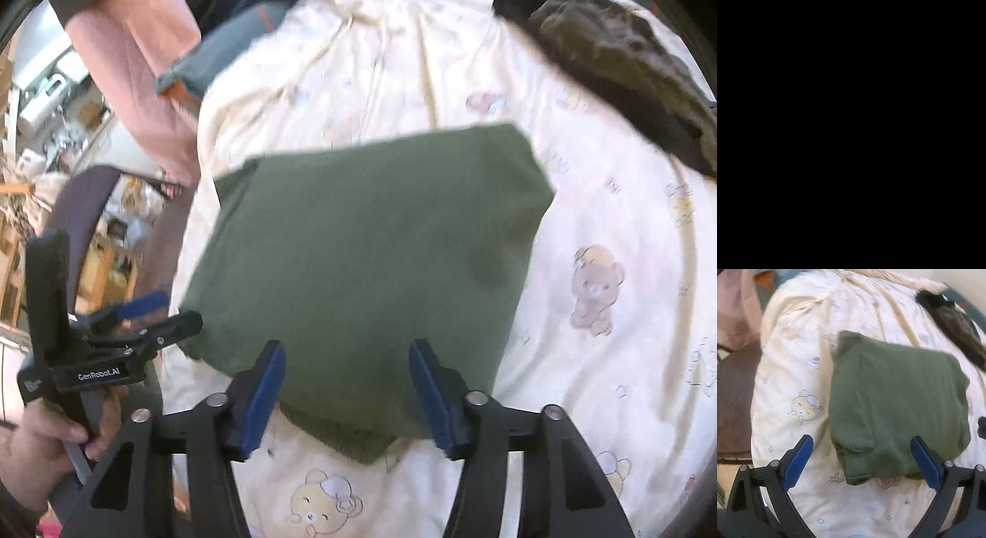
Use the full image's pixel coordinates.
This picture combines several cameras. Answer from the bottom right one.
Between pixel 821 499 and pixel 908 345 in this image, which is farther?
pixel 908 345

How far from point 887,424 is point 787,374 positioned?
20.6 cm

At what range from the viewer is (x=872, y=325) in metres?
0.320

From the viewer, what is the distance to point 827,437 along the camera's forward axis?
199 millimetres

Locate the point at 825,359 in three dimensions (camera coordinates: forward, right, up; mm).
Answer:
(248, -55, 90)

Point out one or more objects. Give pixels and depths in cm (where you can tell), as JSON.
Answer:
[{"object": "cream bear-print bedcover", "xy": [794, 372], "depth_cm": 22.9}, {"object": "green pants", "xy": [898, 401], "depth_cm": 18.5}, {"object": "dark crumpled garment", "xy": [959, 329]}, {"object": "brown cushion", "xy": [726, 403]}]

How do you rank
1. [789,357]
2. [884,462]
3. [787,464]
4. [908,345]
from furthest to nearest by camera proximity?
[908,345]
[789,357]
[884,462]
[787,464]

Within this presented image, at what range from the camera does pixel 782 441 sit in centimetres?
19.1

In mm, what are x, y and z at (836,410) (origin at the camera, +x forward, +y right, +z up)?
(175, -21, -9)

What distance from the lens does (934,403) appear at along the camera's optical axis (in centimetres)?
18.9

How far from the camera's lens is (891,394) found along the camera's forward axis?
18.8 centimetres

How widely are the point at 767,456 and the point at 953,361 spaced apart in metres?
0.443

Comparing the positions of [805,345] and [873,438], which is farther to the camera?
[805,345]

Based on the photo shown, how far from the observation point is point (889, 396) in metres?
0.187

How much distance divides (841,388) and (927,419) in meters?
0.148

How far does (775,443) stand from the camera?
18.7 centimetres

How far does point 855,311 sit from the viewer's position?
0.338 metres
